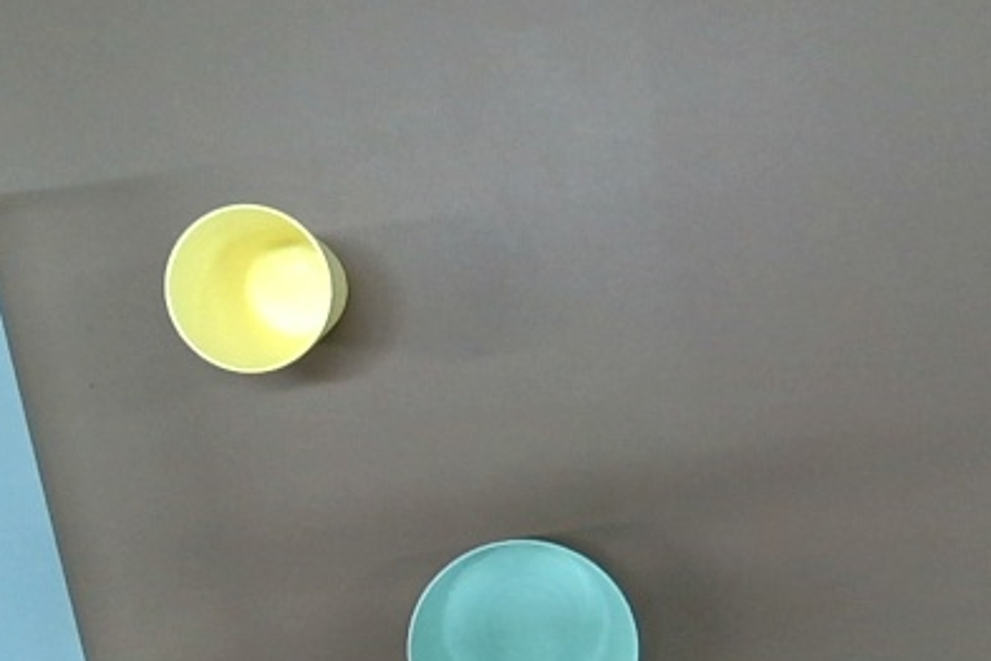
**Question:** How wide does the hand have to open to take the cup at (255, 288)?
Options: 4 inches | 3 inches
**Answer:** 4 inches

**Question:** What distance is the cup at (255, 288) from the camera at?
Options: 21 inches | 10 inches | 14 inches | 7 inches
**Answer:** 21 inches

